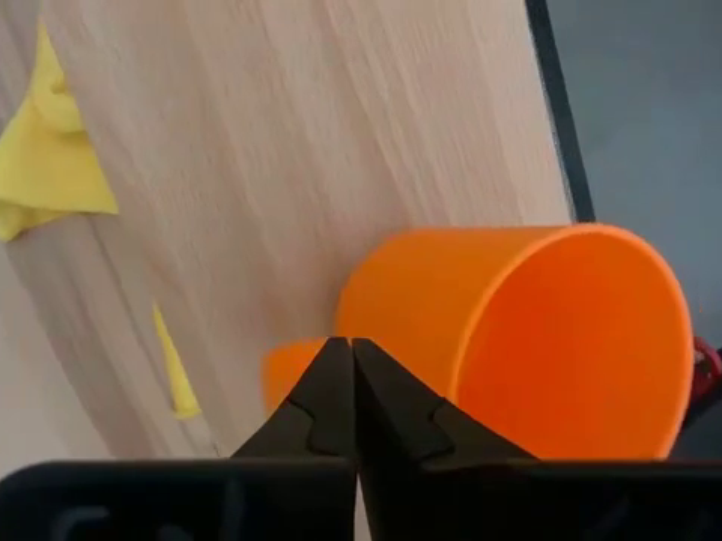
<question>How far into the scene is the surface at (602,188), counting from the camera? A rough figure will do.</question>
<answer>59 inches</answer>
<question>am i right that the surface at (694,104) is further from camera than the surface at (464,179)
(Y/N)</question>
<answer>Y</answer>
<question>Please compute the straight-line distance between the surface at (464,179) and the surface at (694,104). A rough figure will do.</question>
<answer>68 inches</answer>
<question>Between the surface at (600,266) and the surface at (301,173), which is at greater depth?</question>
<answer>the surface at (301,173)</answer>
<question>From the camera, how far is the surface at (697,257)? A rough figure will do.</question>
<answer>66 inches</answer>
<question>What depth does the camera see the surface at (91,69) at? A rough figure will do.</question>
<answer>6 inches</answer>
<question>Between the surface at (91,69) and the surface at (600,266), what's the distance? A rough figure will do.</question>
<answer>7 inches</answer>
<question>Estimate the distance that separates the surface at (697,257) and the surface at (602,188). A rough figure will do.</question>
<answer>18 inches</answer>
